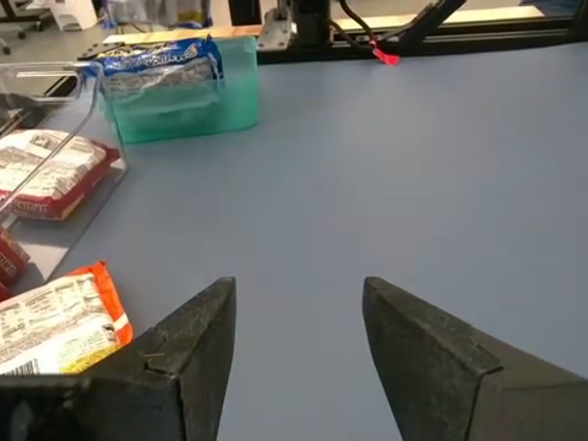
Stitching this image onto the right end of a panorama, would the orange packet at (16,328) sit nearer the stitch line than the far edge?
yes
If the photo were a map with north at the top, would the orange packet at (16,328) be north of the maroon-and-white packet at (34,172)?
no
